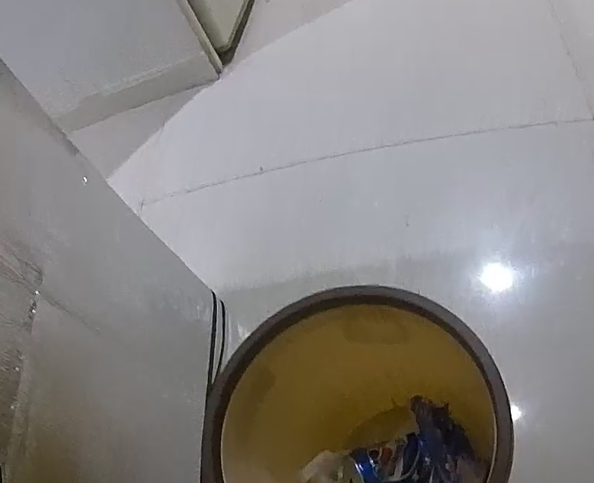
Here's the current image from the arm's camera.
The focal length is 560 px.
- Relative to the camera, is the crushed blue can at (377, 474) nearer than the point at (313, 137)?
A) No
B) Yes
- B)
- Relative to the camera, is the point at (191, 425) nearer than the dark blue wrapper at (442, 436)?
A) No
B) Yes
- A)
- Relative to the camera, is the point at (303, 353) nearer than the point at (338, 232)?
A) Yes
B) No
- A)
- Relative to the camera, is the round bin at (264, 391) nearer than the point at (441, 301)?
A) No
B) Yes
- B)
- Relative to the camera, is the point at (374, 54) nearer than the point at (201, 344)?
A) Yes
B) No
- B)
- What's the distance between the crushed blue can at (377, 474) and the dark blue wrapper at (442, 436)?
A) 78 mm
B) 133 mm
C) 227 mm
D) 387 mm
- A)
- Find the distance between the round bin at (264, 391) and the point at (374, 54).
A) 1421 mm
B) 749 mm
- B)
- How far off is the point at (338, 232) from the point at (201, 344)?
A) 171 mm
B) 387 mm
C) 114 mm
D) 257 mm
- D)
